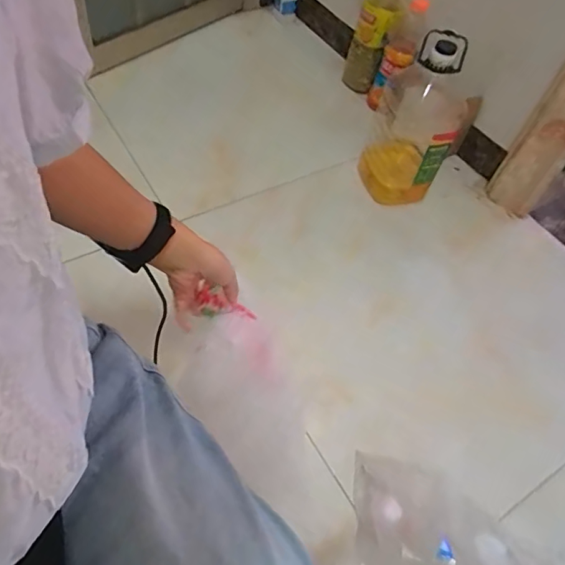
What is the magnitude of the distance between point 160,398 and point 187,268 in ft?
0.578

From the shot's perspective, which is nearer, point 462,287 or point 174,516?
point 174,516

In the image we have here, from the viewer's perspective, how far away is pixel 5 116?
18.3cm

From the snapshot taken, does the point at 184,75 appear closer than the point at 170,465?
No

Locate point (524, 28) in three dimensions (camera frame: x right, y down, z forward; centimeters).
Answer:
(53.5, -56.4, 109.0)

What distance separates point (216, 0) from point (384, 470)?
5.091 feet

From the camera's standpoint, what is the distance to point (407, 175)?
1.201 m

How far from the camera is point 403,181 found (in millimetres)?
1168

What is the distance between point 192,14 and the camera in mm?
1530

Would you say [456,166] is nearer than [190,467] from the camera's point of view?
No

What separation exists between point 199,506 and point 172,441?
55 millimetres

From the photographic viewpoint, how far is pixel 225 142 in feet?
4.807

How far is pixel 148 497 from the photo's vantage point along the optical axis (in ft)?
1.111

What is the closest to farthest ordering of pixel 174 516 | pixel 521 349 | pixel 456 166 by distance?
pixel 174 516, pixel 521 349, pixel 456 166

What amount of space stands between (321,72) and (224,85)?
1.063ft

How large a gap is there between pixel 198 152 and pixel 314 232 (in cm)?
49.9

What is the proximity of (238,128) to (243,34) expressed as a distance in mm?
405

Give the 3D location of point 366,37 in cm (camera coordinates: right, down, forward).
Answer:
(23.0, -67.5, 133.5)

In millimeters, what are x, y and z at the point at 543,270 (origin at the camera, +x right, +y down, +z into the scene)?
(582, -30, 1122)

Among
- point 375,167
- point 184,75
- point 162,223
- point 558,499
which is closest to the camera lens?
point 162,223

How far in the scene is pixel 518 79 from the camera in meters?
1.125

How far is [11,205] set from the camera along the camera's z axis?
0.195m

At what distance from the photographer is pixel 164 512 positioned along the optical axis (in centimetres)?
33.6
